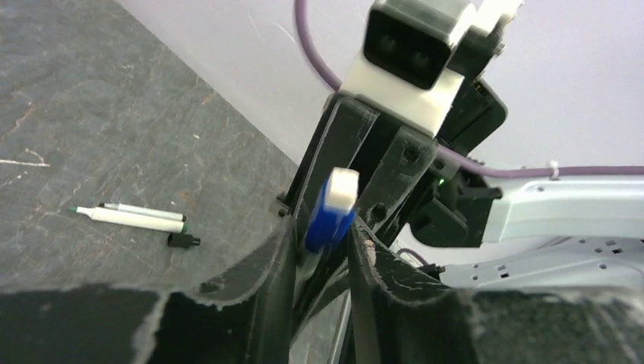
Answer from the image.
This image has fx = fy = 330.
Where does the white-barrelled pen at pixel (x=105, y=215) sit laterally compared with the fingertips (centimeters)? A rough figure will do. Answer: 21 cm left
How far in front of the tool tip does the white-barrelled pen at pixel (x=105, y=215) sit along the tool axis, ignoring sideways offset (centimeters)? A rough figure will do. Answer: 10 cm
